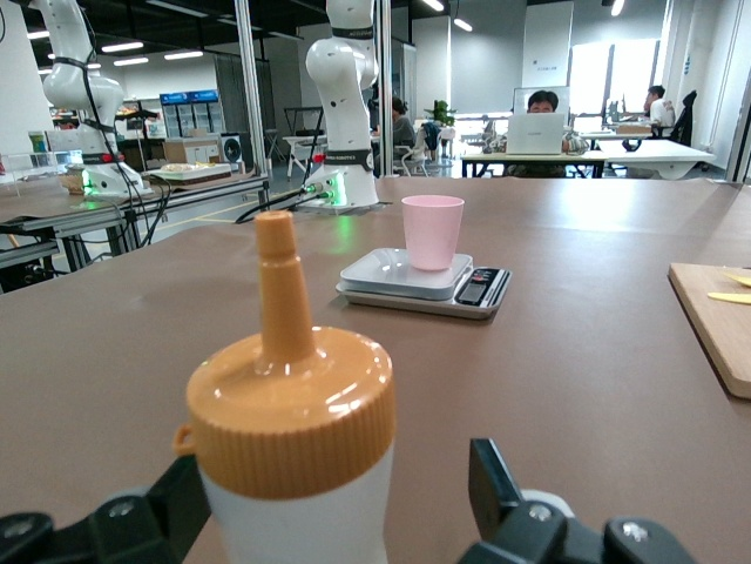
Operator: How big is the sideways gap from the hand to the bottle at 290,429, and which way? Reply in plain English.
Robot: That's 0.9 centimetres to the left.
Operator: How big is the sideways gap from the hand to the pink cup at 431,216, and which way? Reply in plain English.
Robot: Close to 7.6 centimetres to the right.
Operator: gripper pushed 20 centimetres where it points... still short of the pink cup at 431,216? Write 1 for yes and 0 for no.
Robot: 1
Operator: How far is the bottle at 290,429 from where the picture was taken? Reply in plain English.
Robot: It's roughly 9.7 centimetres from the lens.
